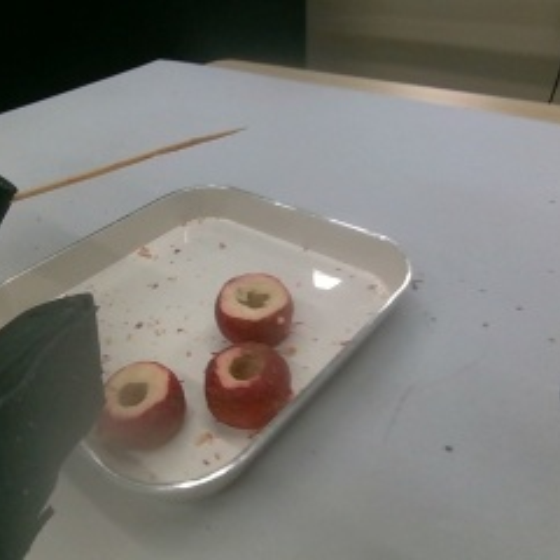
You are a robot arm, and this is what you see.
Question: How wide is the small red fruit @ column 248, row 374 where the fingers would close on it?
Answer: 1.1 inches.

Question: Please compare the tray and the small red fruit @ column 248, row 374 and say which is nearer to the camera.
Answer: The small red fruit.

Question: What's the spatial distance between the thin wooden skewer @ column 103, row 169 and the tray @ column 155, row 262?
Answer: 5.6 inches.

